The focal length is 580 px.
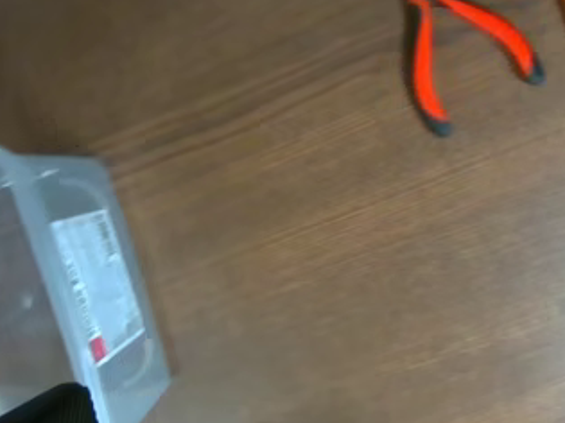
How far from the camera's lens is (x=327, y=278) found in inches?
14.75

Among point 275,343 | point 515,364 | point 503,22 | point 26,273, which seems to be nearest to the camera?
point 503,22

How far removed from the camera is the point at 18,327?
43.5 cm

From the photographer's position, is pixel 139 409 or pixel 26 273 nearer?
pixel 139 409

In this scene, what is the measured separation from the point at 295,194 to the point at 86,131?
0.473 feet

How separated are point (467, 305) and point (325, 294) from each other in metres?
0.090

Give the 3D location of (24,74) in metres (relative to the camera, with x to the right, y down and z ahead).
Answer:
(-0.167, -0.090, 0.408)

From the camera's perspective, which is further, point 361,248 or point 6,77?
point 6,77

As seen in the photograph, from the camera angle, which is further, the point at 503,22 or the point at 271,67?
the point at 271,67

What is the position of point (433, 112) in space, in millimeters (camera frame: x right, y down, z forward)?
(89, -59, 333)

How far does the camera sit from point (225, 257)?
0.390 meters

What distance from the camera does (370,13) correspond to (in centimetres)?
34.5

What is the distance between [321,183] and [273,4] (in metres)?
0.114

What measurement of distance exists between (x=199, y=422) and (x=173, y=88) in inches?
8.83

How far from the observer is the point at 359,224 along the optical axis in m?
0.364

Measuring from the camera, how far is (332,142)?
361mm

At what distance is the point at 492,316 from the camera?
35.1cm

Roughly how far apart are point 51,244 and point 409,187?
0.201 m

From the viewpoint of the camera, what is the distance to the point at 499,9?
32.5 cm

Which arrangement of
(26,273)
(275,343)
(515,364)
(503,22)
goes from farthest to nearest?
(26,273) > (275,343) > (515,364) > (503,22)

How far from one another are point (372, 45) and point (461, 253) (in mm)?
139

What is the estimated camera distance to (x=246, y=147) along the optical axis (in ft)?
1.233

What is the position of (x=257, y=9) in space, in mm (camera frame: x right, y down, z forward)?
(-15, -124, 362)
